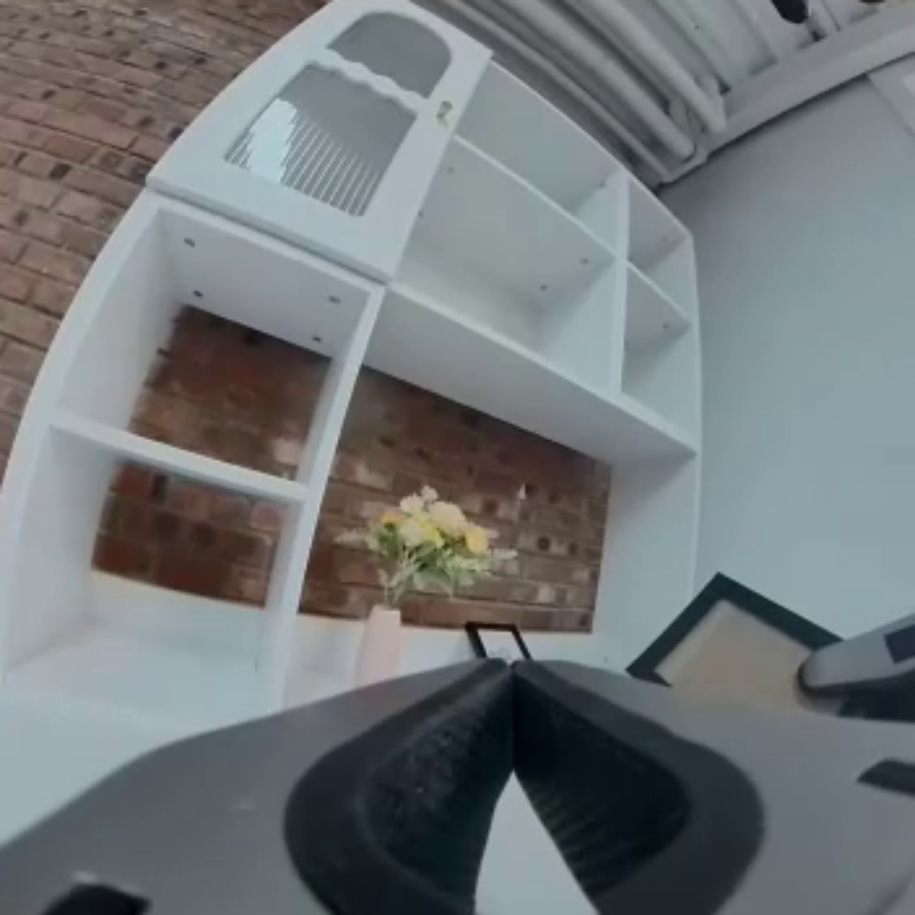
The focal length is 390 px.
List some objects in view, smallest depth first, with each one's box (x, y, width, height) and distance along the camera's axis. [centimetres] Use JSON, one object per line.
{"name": "pink vase", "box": [354, 606, 46, 80], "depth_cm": 48.0}
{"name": "yellow flower bouquet", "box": [343, 486, 174, 122], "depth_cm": 53.4}

